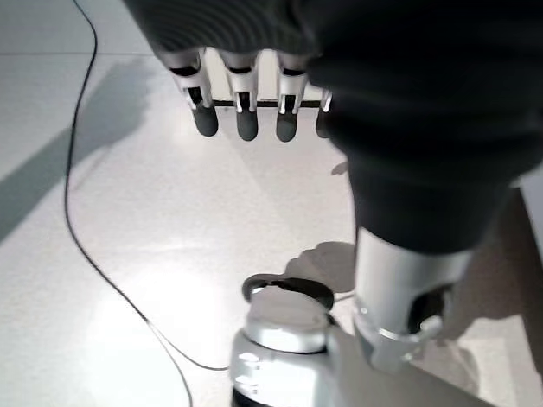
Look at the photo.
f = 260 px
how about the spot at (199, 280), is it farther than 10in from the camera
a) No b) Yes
b)

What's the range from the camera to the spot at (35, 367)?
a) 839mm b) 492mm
b)

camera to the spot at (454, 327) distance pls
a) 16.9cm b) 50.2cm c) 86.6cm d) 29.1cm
b)

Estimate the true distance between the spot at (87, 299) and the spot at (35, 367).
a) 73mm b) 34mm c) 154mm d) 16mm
c)

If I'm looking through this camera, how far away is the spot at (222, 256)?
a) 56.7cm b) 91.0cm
a)

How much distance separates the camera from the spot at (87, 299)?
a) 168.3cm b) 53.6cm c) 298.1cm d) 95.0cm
b)

